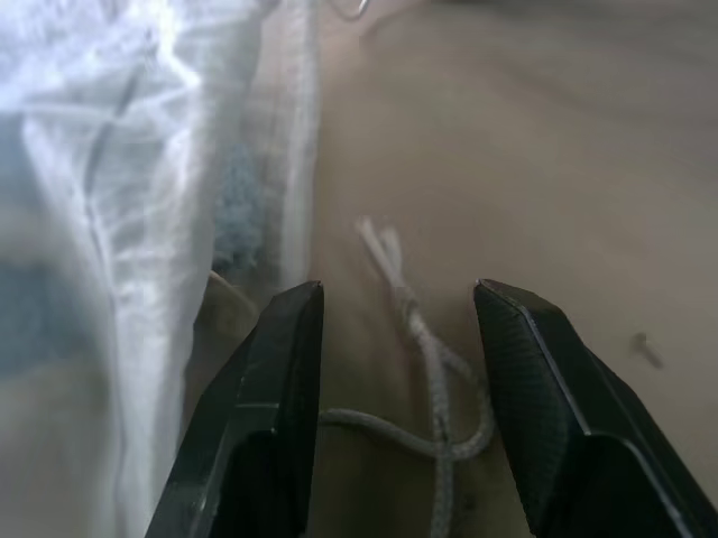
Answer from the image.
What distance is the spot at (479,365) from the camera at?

0.097 metres.

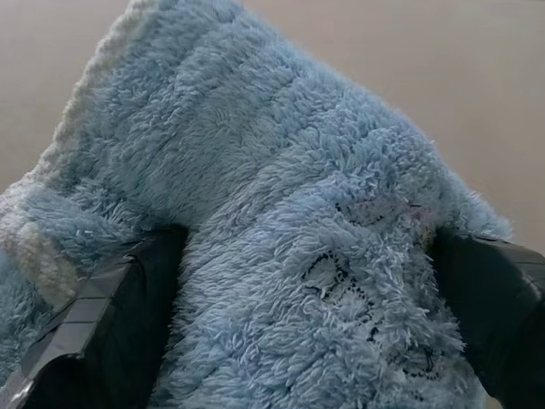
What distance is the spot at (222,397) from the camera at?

0.066 metres.

